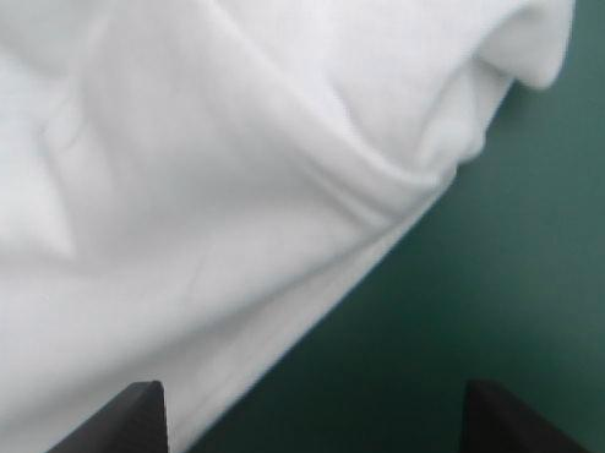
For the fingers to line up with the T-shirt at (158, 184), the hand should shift 1.3 inches left.
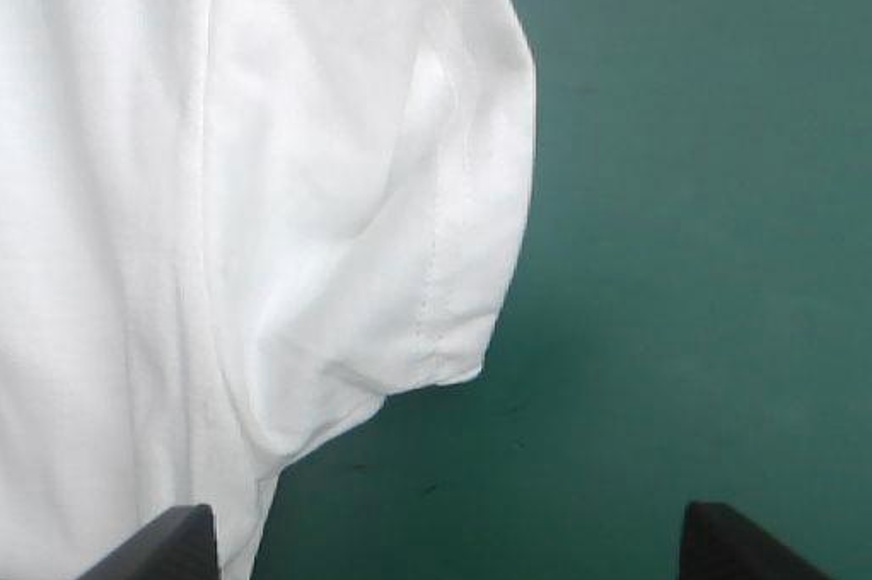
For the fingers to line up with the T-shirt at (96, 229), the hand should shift 3.2 inches left.
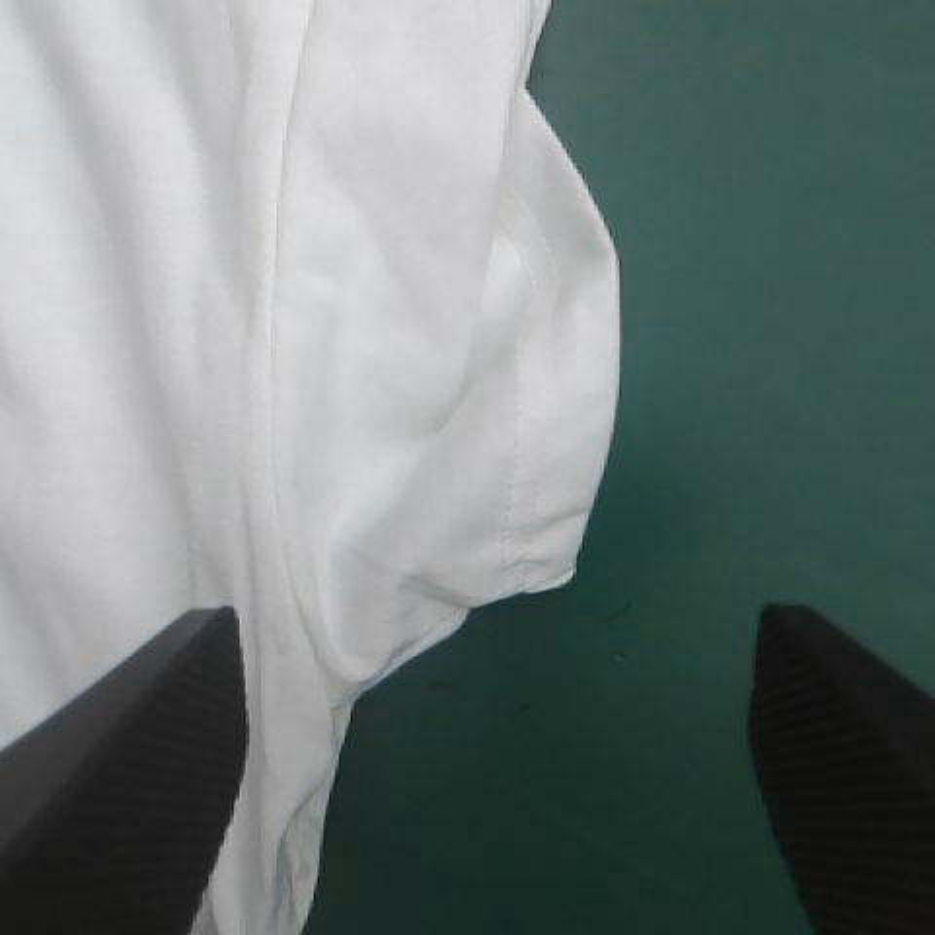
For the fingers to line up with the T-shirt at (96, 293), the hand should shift 3.5 inches left.
